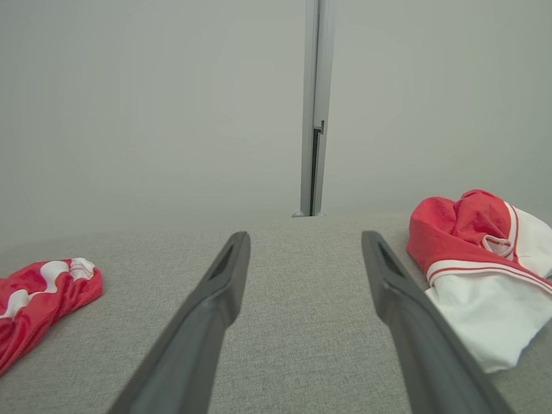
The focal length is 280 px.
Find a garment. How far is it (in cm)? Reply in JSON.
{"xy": [515, 243], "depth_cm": 36.6}
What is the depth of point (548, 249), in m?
0.359
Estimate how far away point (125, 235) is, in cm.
42.8
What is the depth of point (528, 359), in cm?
24.0
